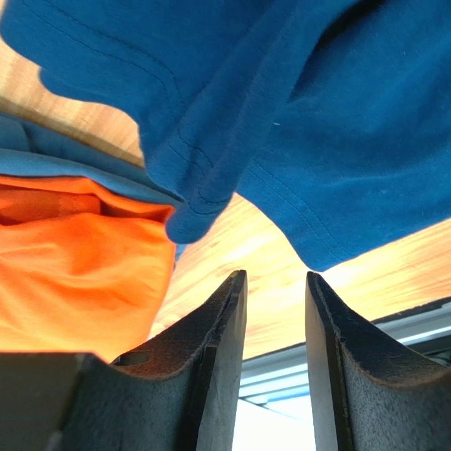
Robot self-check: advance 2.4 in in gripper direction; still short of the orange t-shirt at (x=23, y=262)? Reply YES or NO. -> NO
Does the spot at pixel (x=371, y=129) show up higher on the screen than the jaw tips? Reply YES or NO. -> YES
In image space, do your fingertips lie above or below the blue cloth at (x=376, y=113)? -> below
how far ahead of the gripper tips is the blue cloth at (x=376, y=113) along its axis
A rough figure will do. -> approximately 5 cm
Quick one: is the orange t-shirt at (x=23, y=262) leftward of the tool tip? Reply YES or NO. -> YES
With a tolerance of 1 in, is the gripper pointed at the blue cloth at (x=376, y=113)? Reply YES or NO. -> NO
